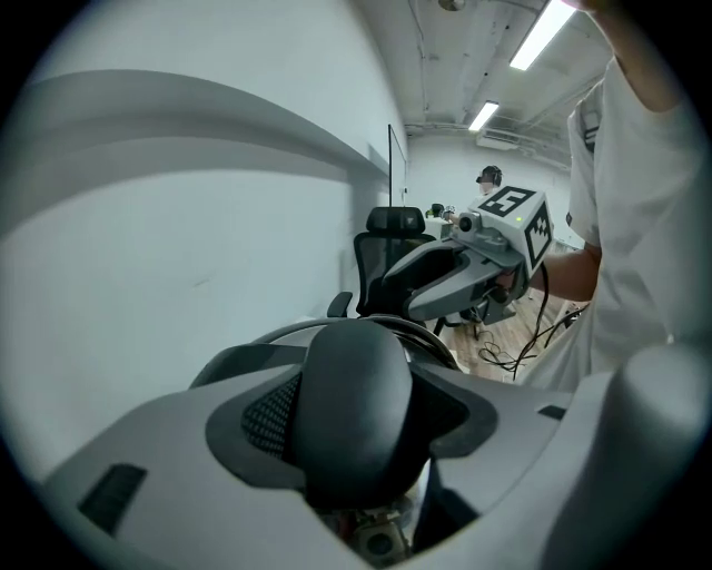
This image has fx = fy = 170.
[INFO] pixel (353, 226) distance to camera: 126.9 cm
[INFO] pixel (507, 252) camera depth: 12.6 cm
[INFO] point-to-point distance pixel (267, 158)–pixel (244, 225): 26.1 cm
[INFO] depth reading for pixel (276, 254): 60.2 cm
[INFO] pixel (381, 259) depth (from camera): 103.7 cm
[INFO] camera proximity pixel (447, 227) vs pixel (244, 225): pixel (244, 225)
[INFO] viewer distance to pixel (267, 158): 47.2 cm
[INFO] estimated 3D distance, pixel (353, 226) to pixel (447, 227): 121.9 cm
